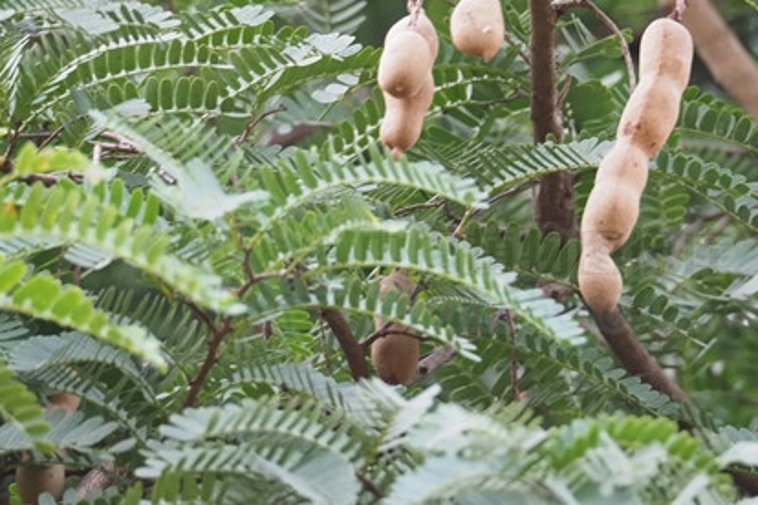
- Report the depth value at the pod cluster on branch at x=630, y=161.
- Approx. 1.136 m
